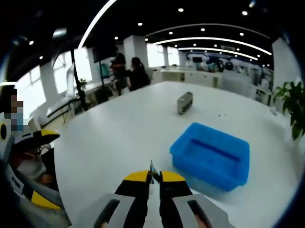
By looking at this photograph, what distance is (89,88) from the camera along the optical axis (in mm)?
1782

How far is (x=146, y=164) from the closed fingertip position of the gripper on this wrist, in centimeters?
10.6

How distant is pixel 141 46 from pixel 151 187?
412.6cm

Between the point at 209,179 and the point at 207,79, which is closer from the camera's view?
the point at 209,179

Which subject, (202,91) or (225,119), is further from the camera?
(202,91)

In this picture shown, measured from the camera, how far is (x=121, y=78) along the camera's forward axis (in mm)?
2167

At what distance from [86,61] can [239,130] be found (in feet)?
14.562

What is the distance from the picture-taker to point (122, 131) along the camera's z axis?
341 mm

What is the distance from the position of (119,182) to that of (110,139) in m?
0.163

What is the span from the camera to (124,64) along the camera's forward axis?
6.824 ft

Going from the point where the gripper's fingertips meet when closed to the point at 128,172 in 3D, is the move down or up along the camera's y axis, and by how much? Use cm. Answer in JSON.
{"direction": "down", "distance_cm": 5.6}

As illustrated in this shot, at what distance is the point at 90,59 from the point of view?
279.7 cm

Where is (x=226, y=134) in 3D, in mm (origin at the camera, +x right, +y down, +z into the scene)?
(179, 35, 200)

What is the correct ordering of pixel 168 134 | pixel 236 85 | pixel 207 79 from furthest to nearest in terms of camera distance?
pixel 207 79 > pixel 236 85 > pixel 168 134

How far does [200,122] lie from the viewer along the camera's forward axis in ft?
1.137

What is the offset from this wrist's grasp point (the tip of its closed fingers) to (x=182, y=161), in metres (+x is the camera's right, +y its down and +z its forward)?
(0.052, 0.018, 0.053)

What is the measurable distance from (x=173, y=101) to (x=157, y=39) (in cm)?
467.0

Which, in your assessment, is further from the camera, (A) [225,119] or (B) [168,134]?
(A) [225,119]

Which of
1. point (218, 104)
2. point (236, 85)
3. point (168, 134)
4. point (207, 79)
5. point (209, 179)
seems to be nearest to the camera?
point (209, 179)

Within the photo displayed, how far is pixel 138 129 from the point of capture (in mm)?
346

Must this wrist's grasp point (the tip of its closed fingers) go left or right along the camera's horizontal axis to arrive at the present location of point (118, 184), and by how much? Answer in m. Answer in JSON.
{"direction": "left", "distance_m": 0.080}

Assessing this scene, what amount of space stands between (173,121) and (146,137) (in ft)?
0.409

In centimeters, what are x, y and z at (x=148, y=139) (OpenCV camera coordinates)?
(-1.5, 5.6, 29.7)

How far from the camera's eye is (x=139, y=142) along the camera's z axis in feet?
0.950

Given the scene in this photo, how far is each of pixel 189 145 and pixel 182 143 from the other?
4.2 centimetres

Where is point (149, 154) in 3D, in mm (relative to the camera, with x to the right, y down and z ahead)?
(-12, 88, 246)

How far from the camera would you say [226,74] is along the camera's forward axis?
1.024 metres
